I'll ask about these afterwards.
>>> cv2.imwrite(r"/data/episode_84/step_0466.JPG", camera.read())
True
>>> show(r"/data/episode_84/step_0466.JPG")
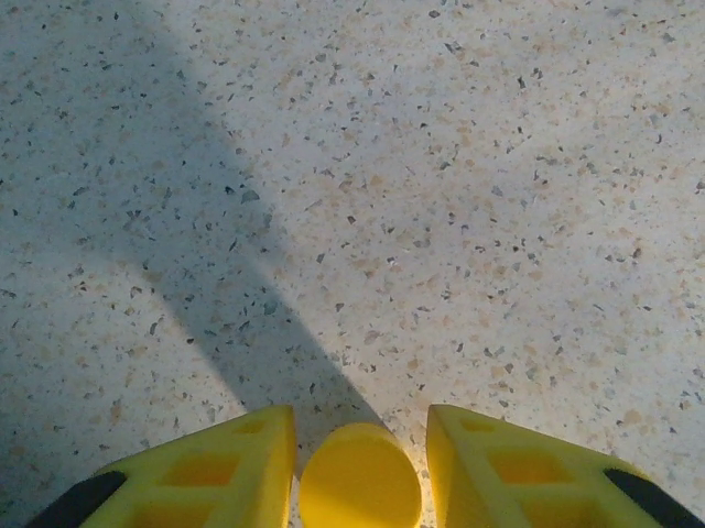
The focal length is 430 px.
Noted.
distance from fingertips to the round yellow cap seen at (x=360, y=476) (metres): 0.011
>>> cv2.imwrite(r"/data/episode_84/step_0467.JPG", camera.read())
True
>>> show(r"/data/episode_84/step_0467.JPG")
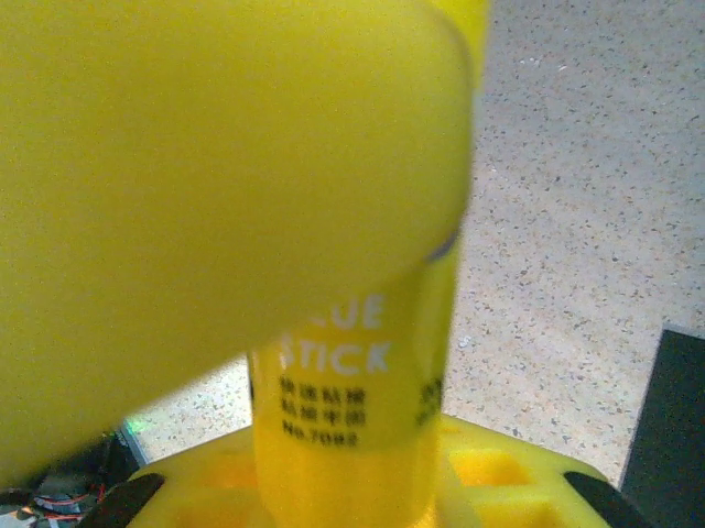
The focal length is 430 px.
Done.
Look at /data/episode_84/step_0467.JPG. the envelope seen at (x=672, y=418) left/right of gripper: right
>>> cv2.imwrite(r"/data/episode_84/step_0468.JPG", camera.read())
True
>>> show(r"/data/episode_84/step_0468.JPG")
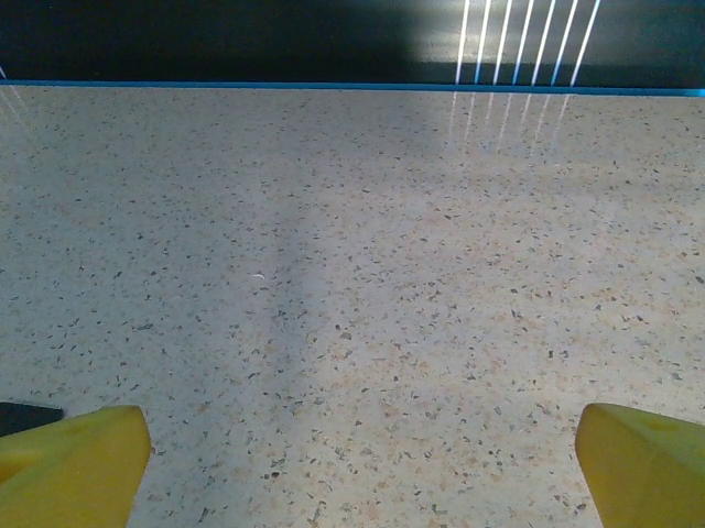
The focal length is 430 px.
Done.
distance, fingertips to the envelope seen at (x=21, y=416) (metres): 0.170
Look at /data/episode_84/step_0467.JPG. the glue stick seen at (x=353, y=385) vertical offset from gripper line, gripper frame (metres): up 0.043
